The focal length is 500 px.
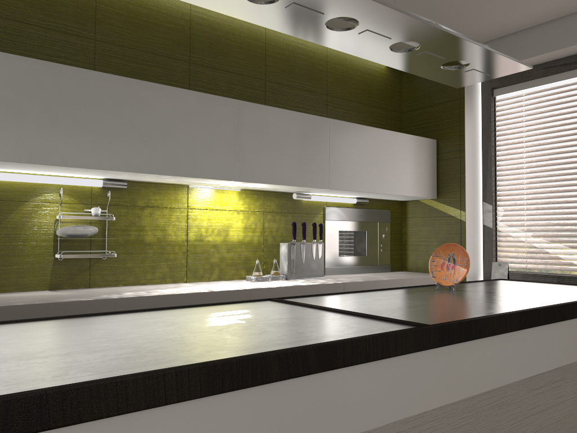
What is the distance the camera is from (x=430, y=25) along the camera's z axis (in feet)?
4.97

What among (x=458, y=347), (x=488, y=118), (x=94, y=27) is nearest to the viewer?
(x=458, y=347)

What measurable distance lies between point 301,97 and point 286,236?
930mm

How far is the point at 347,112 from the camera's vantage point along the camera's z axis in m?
3.58

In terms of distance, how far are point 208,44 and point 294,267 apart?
1412 mm

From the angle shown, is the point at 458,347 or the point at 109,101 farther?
the point at 109,101

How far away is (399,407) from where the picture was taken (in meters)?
1.11

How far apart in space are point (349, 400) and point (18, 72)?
5.97 ft

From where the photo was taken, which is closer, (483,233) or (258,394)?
(258,394)

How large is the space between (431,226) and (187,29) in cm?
216

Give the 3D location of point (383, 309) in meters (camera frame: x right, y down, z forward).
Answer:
(0.28, 0.28, 1.48)

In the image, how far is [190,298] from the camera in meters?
2.29

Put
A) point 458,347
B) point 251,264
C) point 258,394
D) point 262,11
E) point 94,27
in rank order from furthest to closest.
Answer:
point 251,264 > point 94,27 > point 262,11 > point 458,347 > point 258,394

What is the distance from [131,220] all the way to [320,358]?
1869mm

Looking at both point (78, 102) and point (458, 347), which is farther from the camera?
point (78, 102)

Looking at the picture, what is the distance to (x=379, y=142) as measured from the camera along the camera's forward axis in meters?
3.29

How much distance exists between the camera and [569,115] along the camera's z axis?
38.3 ft

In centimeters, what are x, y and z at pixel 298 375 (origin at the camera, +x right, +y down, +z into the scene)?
(2, 30, 93)

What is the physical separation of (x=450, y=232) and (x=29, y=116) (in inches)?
108

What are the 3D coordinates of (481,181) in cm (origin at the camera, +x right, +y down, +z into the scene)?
(139, -25, 361)

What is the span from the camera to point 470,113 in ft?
11.6

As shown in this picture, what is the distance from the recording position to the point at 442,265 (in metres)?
2.09

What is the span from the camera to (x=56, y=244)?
237 cm
